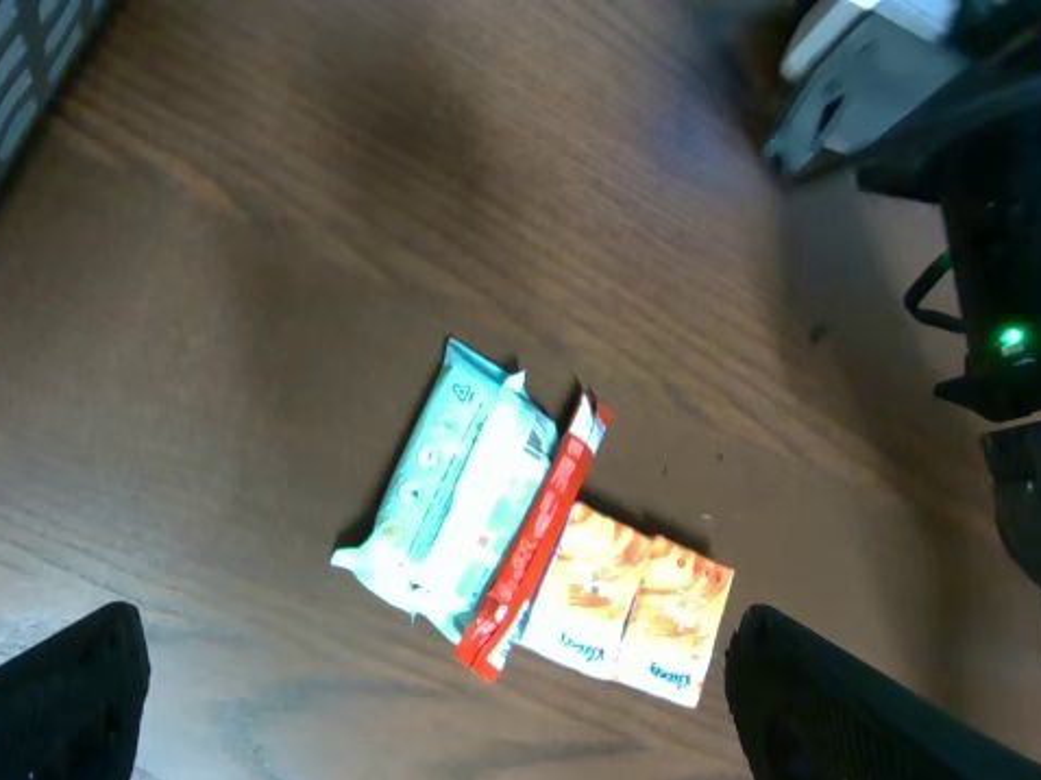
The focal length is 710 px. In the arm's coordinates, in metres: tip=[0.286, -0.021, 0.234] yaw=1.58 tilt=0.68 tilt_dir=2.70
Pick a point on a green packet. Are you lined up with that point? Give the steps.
Green packet: pixel (478, 456)
Going straight down, the gripper lands at: (250, 537)
Gap right in the picture ≈ 0.101 m
Gap up in the picture ≈ 0.038 m
Picture right, in the arm's axes = (cos(yaw), sin(yaw)) = (cos(1.58), sin(1.58)) = (-0.009, 1.000)
Picture up, in the arm's axes = (-sin(yaw), cos(yaw)) = (-1.000, -0.009)
Move = gap right × picture right + gap up × picture up = 0.101 × (-0.009, 1.000) + 0.038 × (-1.000, -0.009) = (-0.039, 0.101) m
New position = tip + move = (0.286, -0.021) + (-0.039, 0.101) = (0.247, 0.080) m
Distance to move = √((-0.039)² + 0.101²) = 0.108 m
Lined up (within 0.02 m)? 0.108 ≥ 0.02, so no
